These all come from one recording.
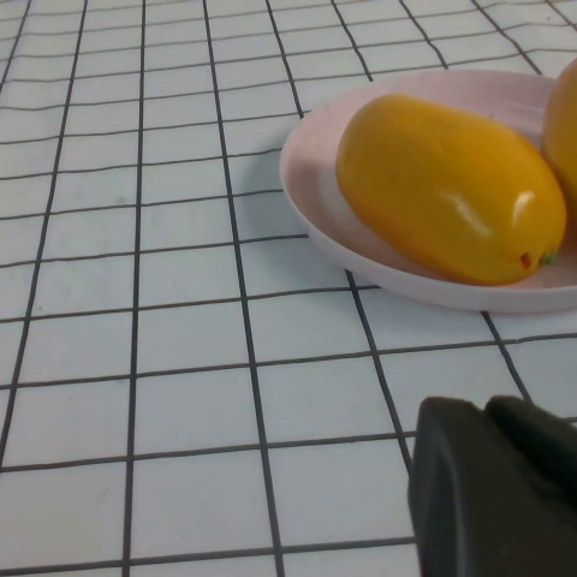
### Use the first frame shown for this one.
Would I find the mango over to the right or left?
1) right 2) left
1)

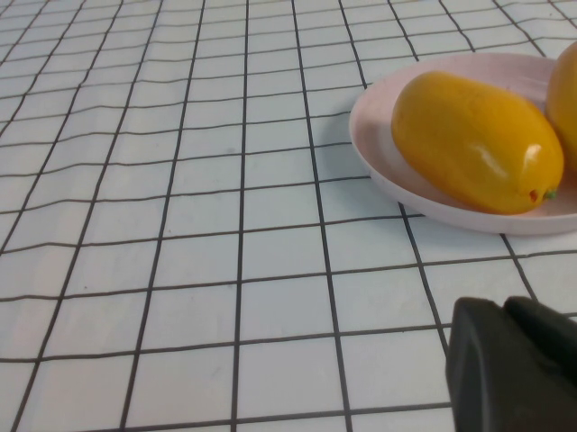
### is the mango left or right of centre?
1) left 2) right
2)

